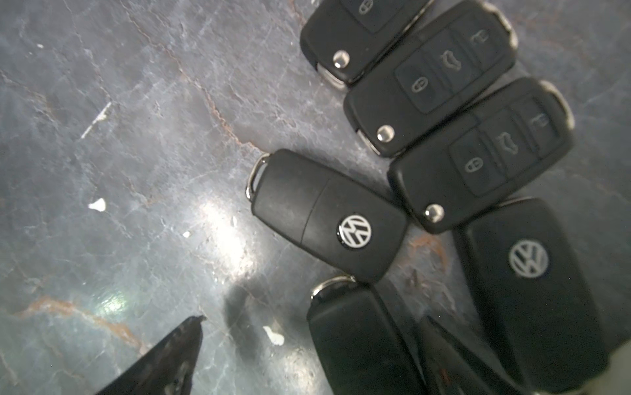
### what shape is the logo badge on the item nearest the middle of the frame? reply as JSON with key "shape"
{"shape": "circle"}

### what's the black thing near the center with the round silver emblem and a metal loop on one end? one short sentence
It's a Volkswagen car key fob.

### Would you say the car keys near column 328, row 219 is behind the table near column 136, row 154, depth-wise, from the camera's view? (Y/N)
N

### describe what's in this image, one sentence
Several black Volkswagen car key fobs lie on a glossy grey marbled surface, with dark gripper fingers showing at the bottom edge.

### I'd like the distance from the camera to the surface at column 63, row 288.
Approximately 124 mm

